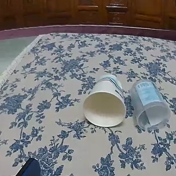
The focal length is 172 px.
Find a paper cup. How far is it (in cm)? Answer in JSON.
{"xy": [104, 104], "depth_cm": 27.5}
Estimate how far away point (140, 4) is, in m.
1.129
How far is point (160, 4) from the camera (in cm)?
112.1
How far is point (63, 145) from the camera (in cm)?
26.0
